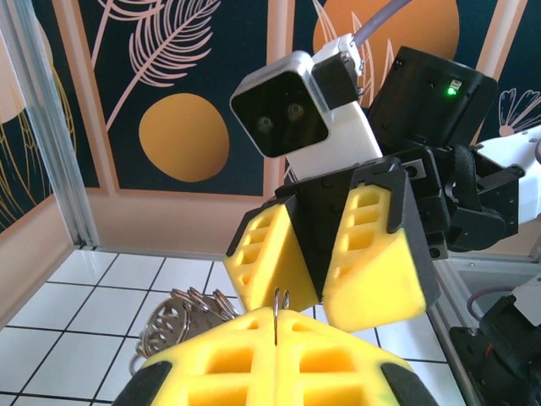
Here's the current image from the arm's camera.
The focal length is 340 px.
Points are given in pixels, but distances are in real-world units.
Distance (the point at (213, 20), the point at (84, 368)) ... 22.3 inches
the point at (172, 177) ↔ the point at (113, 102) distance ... 6.9 inches
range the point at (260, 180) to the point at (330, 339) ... 24.4 inches
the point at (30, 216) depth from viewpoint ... 24.4 inches
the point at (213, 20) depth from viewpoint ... 21.3 inches
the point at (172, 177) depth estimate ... 27.3 inches
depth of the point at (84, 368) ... 18.7 inches
